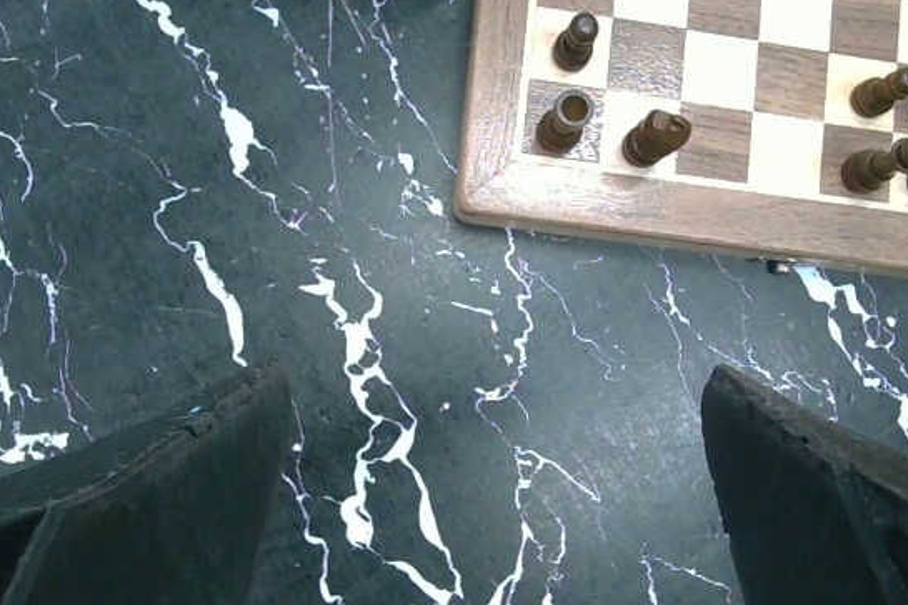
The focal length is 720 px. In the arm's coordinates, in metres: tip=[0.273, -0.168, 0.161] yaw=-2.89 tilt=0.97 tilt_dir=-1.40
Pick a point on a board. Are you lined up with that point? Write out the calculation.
Board: pixel (760, 2)
Going straight down, the gripper lands at: (454, 369)
Offset right in the picture ≈ 0.121 m
Offset up in the picture ≈ 0.150 m
Picture right, in the arm's axes = (cos(yaw), sin(yaw)) = (cos(-2.89), sin(-2.89)) = (-0.969, -0.249)
Picture up, in the arm's axes = (-sin(yaw), cos(yaw)) = (0.249, -0.969)
Move = offset right × picture right + offset up × picture up = 0.121 × (-0.969, -0.249) + 0.150 × (0.249, -0.969) = (-0.080, -0.175) m
New position = tip + move = (0.273, -0.168) + (-0.080, -0.175) = (0.193, -0.343) m
Distance to move = √((-0.080)² + (-0.175)²) = 0.192 m
Lined up (within 0.02 m)? 0.192 ≥ 0.02, so no
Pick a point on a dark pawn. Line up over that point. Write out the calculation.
Dark pawn: pixel (878, 94)
Going straight down, the gripper lands at: (454, 369)
Offset right in the picture ≈ 0.164 m
Offset up in the picture ≈ 0.110 m
Picture right, in the arm's axes = (cos(yaw), sin(yaw)) = (cos(-2.89), sin(-2.89)) = (-0.969, -0.249)
Picture up, in the arm's axes = (-sin(yaw), cos(yaw)) = (0.249, -0.969)
Move = offset right × picture right + offset up × picture up = 0.164 × (-0.969, -0.249) + 0.110 × (0.249, -0.969) = (-0.132, -0.147) m
New position = tip + move = (0.273, -0.168) + (-0.132, -0.147) = (0.141, -0.315) m
Distance to move = √((-0.132)² + (-0.147)²) = 0.198 m
Already lined up (within 0.02 m)? 0.198 ≥ 0.02, so no
